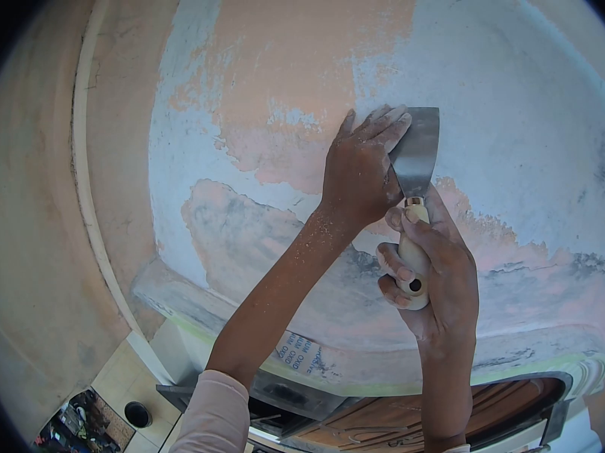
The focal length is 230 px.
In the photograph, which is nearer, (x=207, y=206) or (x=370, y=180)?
(x=370, y=180)

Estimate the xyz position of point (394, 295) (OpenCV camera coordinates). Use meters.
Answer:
(0.066, 0.049, 0.153)

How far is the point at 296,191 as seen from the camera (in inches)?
12.26

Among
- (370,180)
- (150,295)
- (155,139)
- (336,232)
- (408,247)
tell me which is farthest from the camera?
(150,295)

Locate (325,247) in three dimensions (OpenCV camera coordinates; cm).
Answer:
(2.3, 2.0, 22.7)

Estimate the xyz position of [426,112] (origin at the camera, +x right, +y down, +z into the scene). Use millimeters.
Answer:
(133, -128, 206)

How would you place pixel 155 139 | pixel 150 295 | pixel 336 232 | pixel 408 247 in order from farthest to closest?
pixel 150 295 → pixel 155 139 → pixel 336 232 → pixel 408 247

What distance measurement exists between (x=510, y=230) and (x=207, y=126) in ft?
1.539

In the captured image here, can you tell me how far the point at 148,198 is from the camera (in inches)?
16.02

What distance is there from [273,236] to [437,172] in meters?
0.252

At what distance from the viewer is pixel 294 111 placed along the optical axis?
26.3 cm

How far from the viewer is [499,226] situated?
23.7cm

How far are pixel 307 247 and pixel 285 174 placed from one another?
0.386 ft

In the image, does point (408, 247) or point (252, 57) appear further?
point (252, 57)

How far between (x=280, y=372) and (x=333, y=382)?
0.341 ft

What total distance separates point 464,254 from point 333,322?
32.7cm

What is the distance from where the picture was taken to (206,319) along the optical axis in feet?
1.396

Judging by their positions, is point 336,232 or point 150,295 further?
point 150,295

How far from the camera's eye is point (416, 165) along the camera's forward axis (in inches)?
7.41

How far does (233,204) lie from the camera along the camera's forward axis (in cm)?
35.4

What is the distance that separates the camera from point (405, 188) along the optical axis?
18.6 centimetres

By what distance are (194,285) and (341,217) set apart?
42.3cm

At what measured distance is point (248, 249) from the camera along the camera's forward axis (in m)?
0.387
